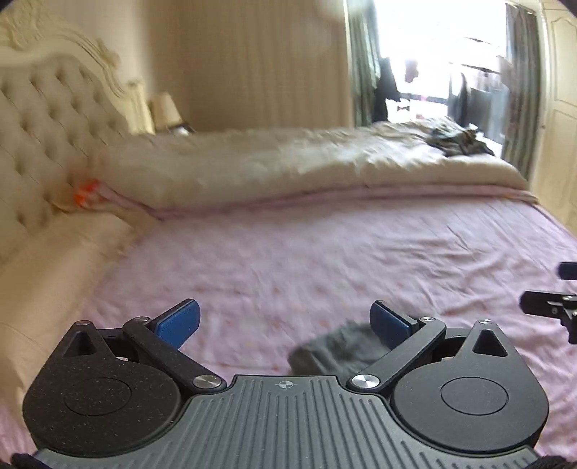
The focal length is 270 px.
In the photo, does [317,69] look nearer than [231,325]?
No

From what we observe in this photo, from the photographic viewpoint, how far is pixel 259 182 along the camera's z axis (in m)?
0.811

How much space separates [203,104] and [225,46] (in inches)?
23.65

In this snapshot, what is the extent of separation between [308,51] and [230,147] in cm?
136.6

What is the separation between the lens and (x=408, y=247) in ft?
1.947

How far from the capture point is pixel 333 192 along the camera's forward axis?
2.734 feet

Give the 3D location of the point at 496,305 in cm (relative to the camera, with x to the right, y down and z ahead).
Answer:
(42.2, 12.9, 40.9)

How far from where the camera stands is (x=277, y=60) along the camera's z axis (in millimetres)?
1873

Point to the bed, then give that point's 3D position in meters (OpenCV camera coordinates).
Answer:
(325, 260), at (0.086, 0.042, 0.595)

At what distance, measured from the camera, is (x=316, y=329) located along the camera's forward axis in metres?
0.439

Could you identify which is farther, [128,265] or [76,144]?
[76,144]

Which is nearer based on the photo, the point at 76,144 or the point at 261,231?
the point at 261,231

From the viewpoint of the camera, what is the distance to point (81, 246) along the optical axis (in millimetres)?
581

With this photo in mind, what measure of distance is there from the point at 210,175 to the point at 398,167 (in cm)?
61.7

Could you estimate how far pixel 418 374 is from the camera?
0.060m

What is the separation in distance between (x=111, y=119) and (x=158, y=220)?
2.610ft

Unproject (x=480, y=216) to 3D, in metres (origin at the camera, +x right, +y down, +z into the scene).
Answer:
(0.604, -0.077, 0.675)

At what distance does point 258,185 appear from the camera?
2.658ft
